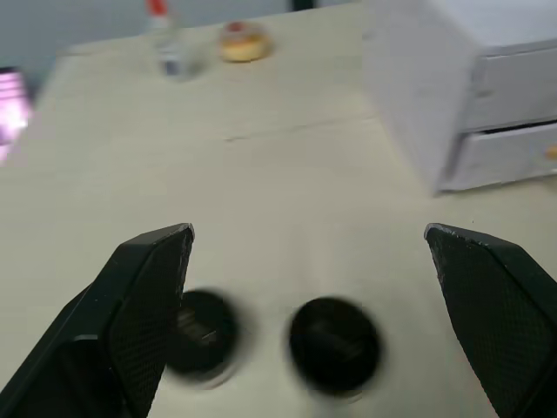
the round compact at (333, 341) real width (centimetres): 4.8
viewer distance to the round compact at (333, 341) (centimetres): 17.9
